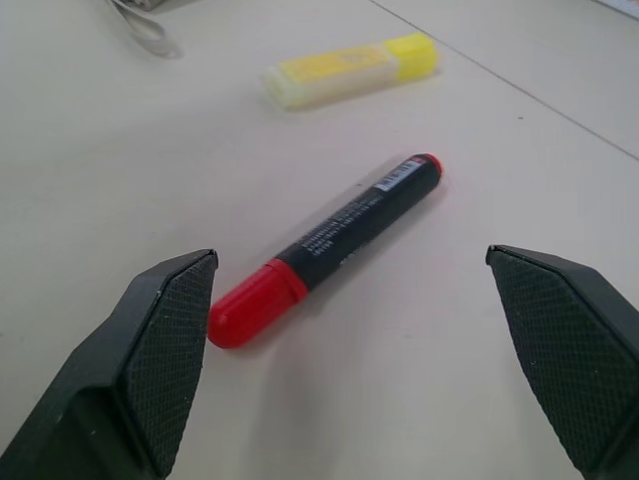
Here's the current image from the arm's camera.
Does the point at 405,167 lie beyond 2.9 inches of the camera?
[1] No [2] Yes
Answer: 2
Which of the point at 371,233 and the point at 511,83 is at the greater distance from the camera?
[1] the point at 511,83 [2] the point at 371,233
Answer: 1
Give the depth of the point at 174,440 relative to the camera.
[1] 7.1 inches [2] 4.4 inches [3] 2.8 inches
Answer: 3
